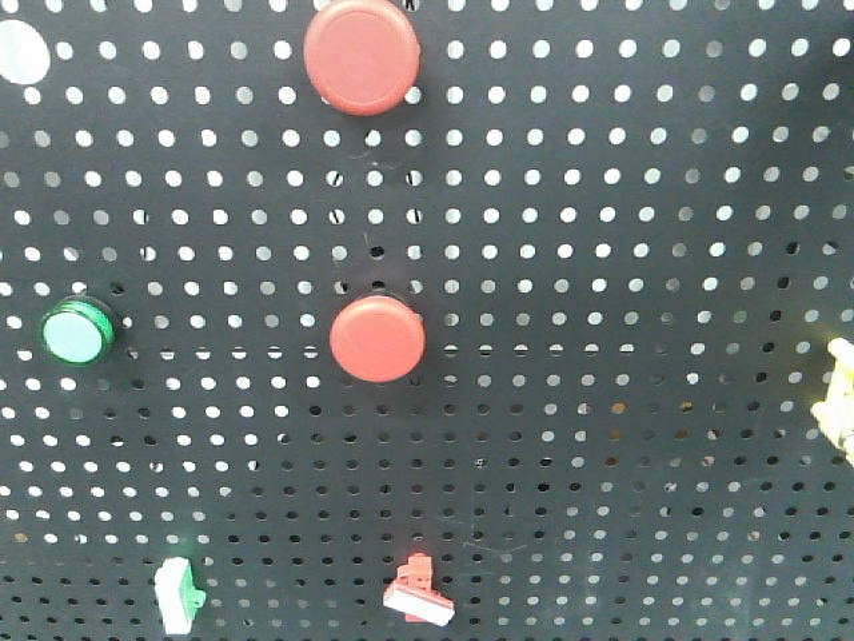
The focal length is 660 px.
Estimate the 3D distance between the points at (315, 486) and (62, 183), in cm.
17.6
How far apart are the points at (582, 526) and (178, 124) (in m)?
0.27
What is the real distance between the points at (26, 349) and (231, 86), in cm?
15.2
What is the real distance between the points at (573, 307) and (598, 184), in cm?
5.4
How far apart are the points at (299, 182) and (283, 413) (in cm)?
11.0
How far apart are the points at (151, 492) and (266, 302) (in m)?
0.12
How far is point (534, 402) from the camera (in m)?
0.31
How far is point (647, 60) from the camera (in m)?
0.24
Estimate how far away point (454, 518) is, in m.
0.34
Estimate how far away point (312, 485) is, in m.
0.33
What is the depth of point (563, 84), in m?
0.25
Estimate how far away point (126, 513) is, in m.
0.34
